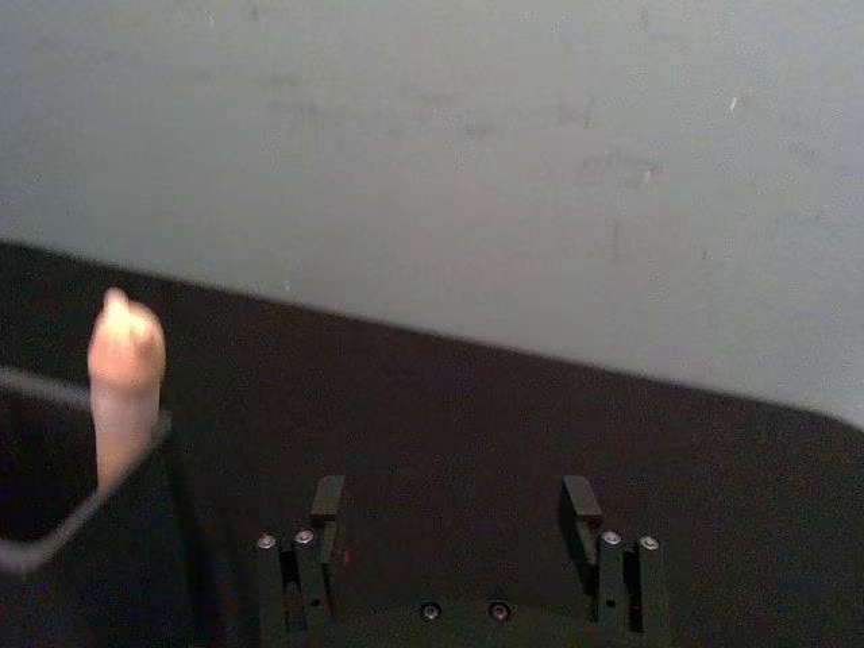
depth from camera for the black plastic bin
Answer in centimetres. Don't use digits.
Twelve centimetres.
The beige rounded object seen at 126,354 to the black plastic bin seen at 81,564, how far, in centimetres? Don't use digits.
Five centimetres.
